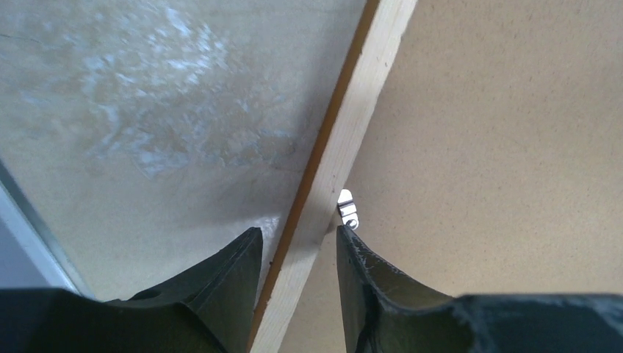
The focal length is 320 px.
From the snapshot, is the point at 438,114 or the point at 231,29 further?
the point at 438,114

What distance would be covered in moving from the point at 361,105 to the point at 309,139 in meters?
0.029

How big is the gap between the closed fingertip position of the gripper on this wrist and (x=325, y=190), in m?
0.024

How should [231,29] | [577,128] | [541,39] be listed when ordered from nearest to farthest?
[231,29] → [541,39] → [577,128]

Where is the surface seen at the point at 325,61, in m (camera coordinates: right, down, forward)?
(0.004, -0.054, 0.144)

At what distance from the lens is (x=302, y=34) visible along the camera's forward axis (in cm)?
13.8

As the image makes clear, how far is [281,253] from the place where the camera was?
0.542ft

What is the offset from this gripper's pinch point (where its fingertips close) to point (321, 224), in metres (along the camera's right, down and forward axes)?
(0.010, -0.002, 0.011)

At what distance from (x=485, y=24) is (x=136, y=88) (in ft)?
0.533

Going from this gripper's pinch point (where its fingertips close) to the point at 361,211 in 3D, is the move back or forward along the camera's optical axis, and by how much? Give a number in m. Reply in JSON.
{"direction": "forward", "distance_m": 0.024}

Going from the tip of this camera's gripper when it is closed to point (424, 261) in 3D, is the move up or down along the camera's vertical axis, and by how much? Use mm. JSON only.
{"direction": "down", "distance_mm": 25}

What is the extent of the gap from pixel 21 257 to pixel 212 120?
0.113m

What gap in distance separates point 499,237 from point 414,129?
0.096 metres

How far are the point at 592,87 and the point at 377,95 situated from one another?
0.129 metres

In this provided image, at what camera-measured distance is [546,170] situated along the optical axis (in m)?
0.186

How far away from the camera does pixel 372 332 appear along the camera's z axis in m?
0.061

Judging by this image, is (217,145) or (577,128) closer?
(217,145)

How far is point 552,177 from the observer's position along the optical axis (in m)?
0.188

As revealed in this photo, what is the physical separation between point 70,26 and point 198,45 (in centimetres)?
4.8

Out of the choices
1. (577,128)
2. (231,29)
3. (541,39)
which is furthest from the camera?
(577,128)

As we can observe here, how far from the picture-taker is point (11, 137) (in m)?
0.131

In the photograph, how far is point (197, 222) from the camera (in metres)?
0.158

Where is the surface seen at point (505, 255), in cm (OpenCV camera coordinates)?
(12.2, 4.9, 20.2)

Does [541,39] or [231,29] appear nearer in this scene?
[231,29]

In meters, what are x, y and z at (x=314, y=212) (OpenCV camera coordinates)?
(-0.001, 0.016, 0.156)

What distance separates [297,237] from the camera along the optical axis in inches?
6.24

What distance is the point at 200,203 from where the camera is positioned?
0.155 meters
